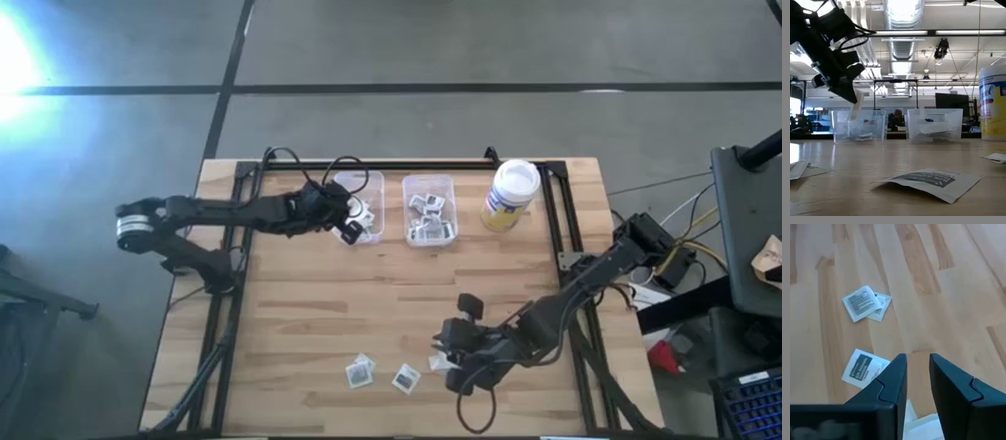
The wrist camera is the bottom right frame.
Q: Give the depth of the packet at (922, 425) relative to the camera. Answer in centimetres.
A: approximately 24.9 centimetres
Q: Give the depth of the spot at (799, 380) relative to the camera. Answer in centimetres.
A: approximately 28.6 centimetres
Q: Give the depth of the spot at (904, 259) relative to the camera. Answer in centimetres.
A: approximately 37.0 centimetres
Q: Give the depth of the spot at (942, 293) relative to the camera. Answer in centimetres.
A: approximately 33.2 centimetres
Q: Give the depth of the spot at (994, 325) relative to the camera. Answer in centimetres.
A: approximately 30.1 centimetres
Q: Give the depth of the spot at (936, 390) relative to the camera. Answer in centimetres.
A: approximately 9.2 centimetres
